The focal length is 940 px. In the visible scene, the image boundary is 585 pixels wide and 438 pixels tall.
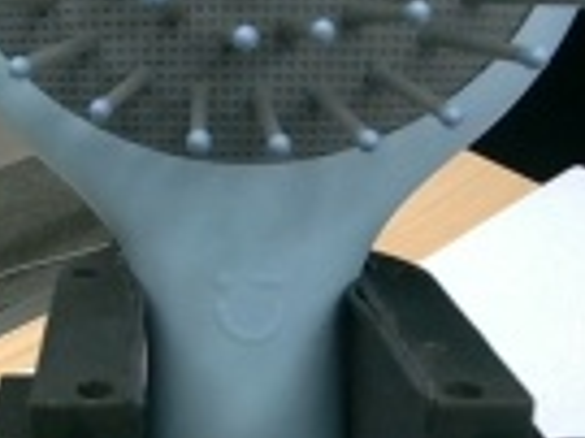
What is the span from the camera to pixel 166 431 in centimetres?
9.3

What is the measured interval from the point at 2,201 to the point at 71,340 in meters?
1.695

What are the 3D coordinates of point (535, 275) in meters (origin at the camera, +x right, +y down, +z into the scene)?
(0.107, 0.026, 0.444)

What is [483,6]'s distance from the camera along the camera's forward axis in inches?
3.54

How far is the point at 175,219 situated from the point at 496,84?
0.032 metres

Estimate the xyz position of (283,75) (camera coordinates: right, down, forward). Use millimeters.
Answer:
(-1, -13, 88)

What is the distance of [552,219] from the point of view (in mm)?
482

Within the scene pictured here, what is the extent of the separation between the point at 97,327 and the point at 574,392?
0.328 meters

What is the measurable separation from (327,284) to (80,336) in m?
0.025

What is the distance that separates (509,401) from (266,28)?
3.9 centimetres

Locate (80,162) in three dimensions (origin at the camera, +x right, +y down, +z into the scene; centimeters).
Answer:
(-2.0, -0.5, 8.8)

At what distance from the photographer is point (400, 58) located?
0.294 feet

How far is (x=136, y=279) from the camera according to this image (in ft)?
0.307

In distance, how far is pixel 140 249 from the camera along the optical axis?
0.091 meters

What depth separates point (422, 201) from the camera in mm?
512

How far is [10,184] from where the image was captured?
5.727ft

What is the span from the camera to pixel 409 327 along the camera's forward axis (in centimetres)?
9.0

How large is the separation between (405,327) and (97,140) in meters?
0.034
